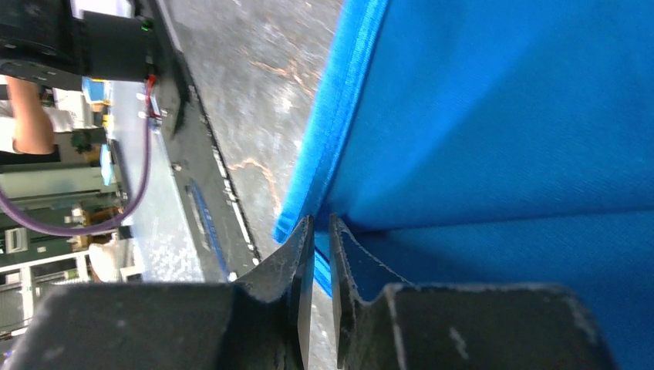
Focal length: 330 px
Depth estimate for the surface at (348, 221), please. (in metres)
0.142
Based on this photo, what's the distance between the surface at (436, 17) and the surface at (389, 196) in metres?
0.060
In this picture, how far from the camera is the surface at (389, 196) in metres?
0.123
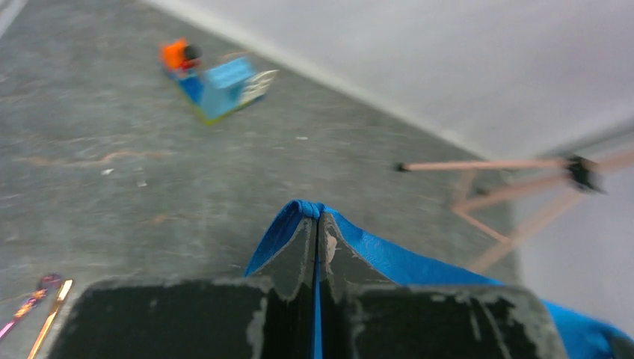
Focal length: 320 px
Depth estimate for the surface at (548, 97), please. (in metres)
0.692
Based on this photo, what's the distance between the surface at (516, 209) and the surface at (330, 51) in metres?
0.667
In this picture, how far from the camera is the surface at (294, 65) in metres?
0.678
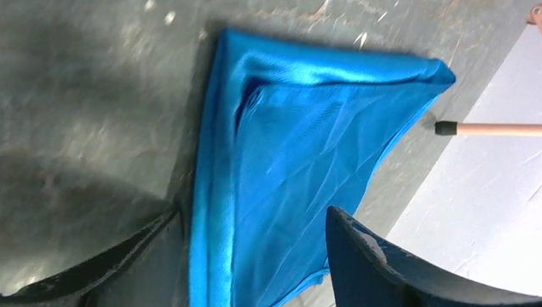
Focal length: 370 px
Depth estimate for the surface at (383, 302), please. (in metres)
0.081
Based on this photo, what's the distance between the surface at (147, 128) and the surface at (303, 222) in metres?
0.165
In this picture, how far from the camera is the surface at (198, 265) in metres?
0.154
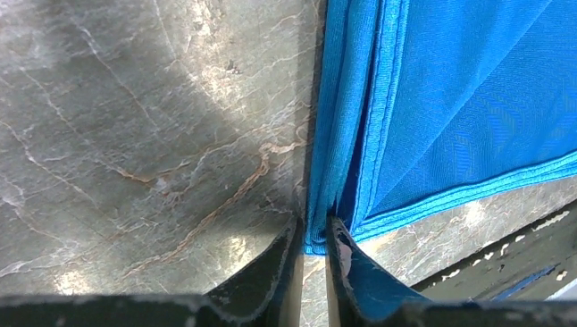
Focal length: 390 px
Depth estimate for the surface at (434, 157), please. (in metres)
0.168
Based on this photo, what's the distance between the surface at (6, 117) and the surface at (45, 98) in metres?
0.009
In this picture, how far from the camera is the surface at (497, 282) in metres?
0.275
